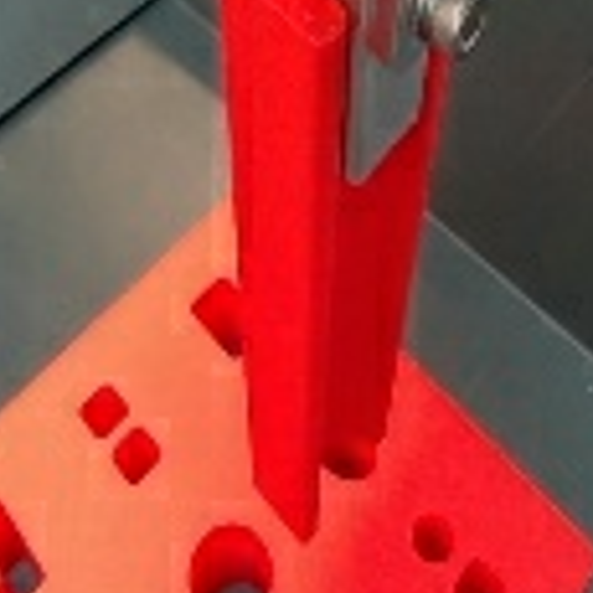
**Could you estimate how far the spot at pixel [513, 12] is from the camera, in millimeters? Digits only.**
415

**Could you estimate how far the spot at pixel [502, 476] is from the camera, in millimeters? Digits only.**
362

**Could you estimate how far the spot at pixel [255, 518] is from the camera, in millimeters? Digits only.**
352

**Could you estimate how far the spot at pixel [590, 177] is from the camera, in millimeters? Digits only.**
417

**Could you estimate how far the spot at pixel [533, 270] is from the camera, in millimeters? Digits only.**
459

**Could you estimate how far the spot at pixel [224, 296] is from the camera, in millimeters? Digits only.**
417

